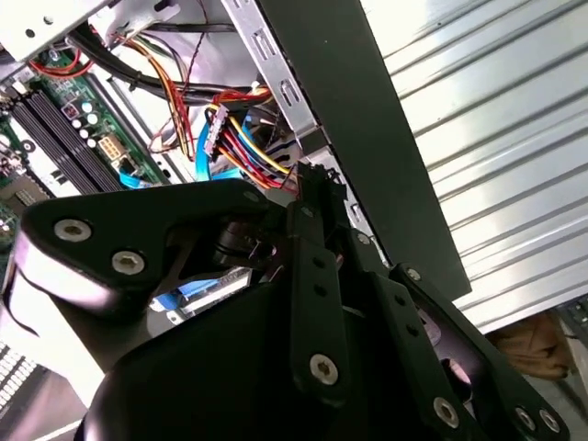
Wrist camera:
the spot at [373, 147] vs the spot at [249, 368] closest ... spot at [249, 368]
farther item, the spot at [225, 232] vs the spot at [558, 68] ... spot at [558, 68]
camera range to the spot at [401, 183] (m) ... 0.179
